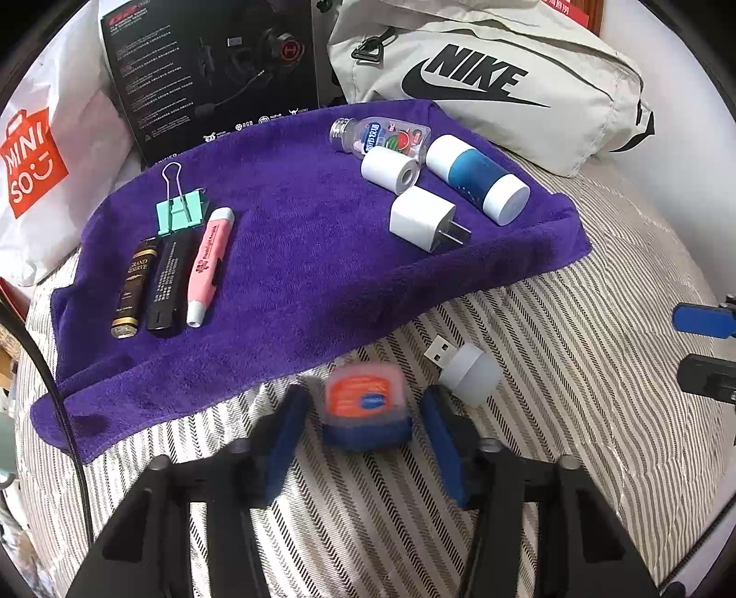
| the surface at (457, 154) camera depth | 16 cm |
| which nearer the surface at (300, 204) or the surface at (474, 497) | The surface at (474, 497) |
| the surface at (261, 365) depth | 11 cm |
